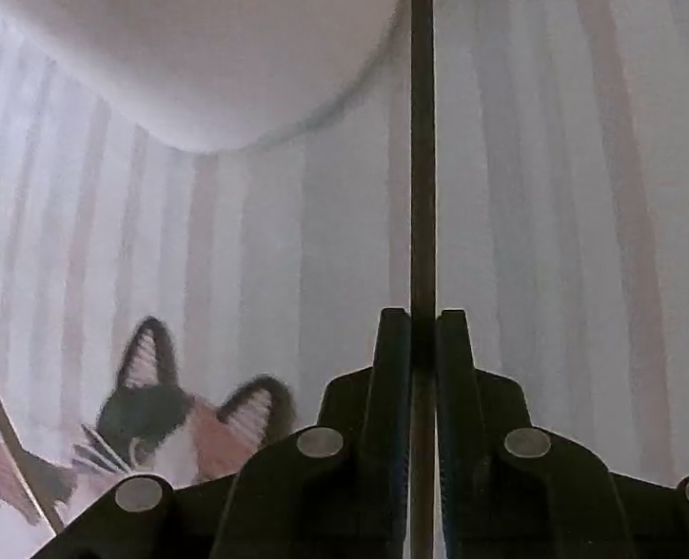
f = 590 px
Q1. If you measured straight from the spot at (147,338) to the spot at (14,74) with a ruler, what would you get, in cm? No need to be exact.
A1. 23 cm or so.

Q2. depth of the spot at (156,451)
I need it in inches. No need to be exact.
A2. It's 10 in away.

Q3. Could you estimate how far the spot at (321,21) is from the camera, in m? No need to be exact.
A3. I'd say 0.20 m.

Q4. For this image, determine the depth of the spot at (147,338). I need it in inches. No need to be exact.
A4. Depth: 10 in.

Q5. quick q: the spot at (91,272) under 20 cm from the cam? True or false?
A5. false

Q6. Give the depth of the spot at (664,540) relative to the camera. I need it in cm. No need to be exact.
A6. Roughly 6 cm from the viewpoint.

